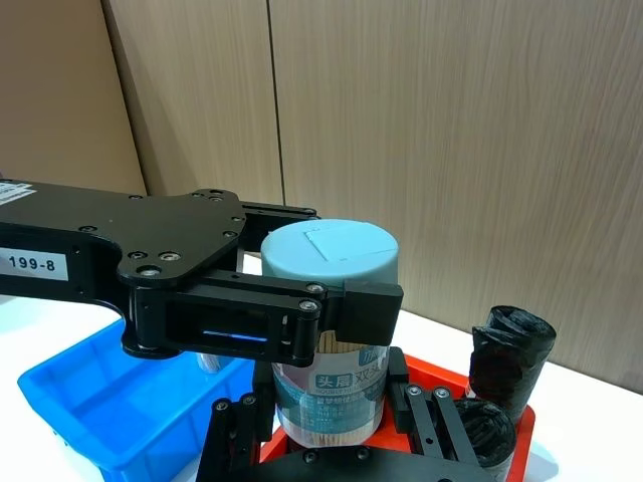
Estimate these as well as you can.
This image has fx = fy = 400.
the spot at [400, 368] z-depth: 14.8 cm
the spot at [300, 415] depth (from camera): 14.0 cm
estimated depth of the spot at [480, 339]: 29.4 cm
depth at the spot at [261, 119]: 61.0 cm
